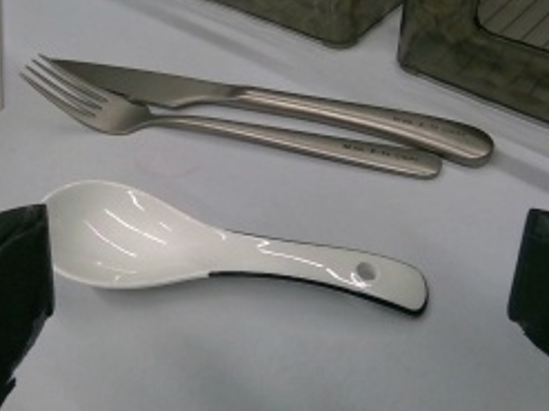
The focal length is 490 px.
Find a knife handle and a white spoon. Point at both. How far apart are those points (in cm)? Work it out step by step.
Knife handle: pixel (438, 134), depth ≈ 19.1 cm
White spoon: pixel (127, 245), depth ≈ 17.6 cm
Offset across the image ≈ 12.7 cm
Depth offset = 19.1 − 17.6 = 1.5 cm
Distance = √(offset across the image² + depth offset²) = √(12.7² + 1.5²) = 12.8 cm
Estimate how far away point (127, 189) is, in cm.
18.2
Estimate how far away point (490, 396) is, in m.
0.130
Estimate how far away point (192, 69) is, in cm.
25.2
